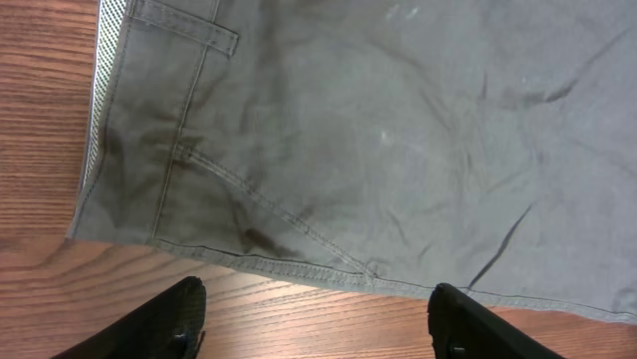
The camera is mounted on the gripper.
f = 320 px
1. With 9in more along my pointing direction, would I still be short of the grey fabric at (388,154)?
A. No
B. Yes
A
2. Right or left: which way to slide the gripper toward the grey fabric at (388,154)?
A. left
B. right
B
